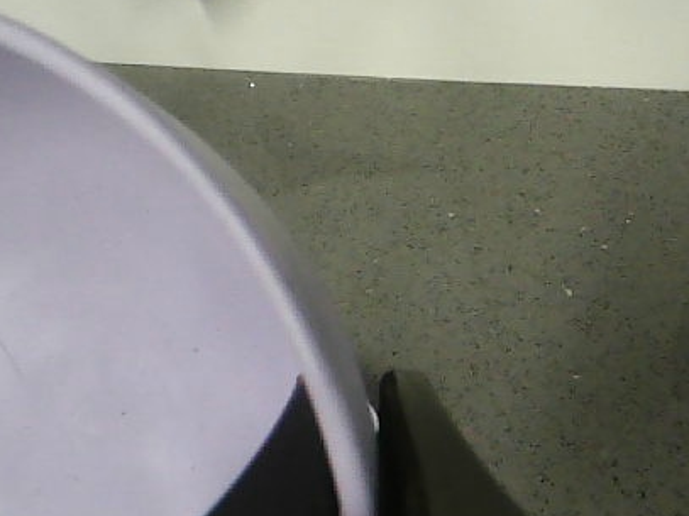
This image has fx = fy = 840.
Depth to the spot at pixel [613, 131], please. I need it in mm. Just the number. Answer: 595
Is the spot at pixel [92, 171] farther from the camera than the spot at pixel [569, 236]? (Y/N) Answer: N
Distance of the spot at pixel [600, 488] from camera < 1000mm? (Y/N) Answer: Y
